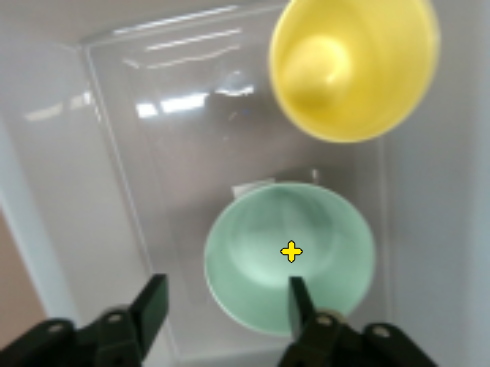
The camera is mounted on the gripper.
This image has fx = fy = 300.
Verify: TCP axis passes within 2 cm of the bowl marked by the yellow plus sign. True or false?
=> false
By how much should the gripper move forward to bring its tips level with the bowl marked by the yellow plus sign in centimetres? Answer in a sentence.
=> Ignoring sideways offset, the bowl marked by the yellow plus sign is ahead of the fingertips along the gripper's pointing direction by 10.0 cm.
